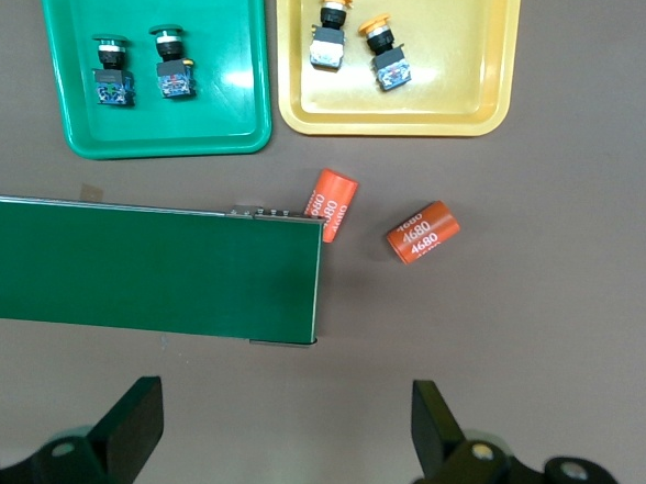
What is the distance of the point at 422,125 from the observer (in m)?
0.50

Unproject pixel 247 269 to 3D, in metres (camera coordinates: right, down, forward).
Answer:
(-0.087, 0.032, 0.494)

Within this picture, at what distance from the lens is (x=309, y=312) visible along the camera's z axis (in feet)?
1.67

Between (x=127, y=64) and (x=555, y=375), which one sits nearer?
(x=127, y=64)

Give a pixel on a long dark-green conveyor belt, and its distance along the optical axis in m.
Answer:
[142,267], 0.495 m

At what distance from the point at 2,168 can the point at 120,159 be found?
15.9 cm

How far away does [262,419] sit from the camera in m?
0.63

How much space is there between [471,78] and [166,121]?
0.38 metres

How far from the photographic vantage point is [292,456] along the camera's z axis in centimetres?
64.2

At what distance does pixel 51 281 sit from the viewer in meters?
0.50

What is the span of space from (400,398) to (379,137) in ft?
1.21

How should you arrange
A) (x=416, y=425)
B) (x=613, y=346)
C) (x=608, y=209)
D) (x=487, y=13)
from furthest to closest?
(x=613, y=346) → (x=608, y=209) → (x=487, y=13) → (x=416, y=425)

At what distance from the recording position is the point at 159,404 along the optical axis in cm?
14.8

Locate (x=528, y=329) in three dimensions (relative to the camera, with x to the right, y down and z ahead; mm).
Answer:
(280, 119, 579)

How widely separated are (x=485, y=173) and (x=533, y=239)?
0.11 m

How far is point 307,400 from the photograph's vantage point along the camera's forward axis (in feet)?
2.02

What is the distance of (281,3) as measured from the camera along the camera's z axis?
46.5cm

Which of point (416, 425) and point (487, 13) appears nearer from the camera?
point (416, 425)
